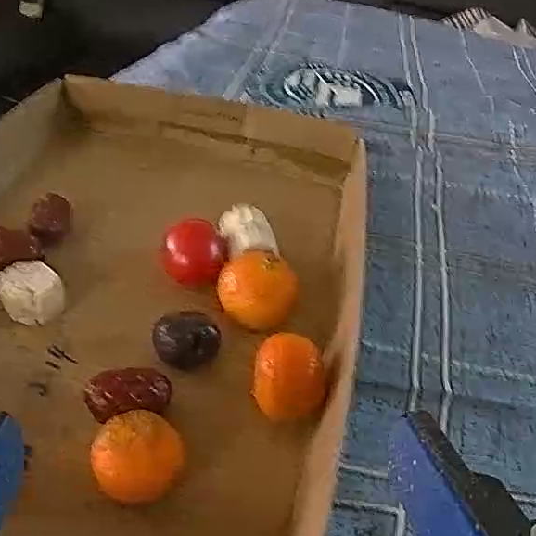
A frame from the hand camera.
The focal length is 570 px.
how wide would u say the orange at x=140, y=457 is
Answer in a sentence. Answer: The real-world width of the orange at x=140, y=457 is close to 30mm.
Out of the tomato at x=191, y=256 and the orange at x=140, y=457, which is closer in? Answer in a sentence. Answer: Depth-wise, of the tomato at x=191, y=256 and the orange at x=140, y=457, the nearer is the orange.
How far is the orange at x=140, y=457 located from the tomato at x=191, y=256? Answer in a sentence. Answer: As the crow flies, the orange at x=140, y=457 to the tomato at x=191, y=256 is 107mm.
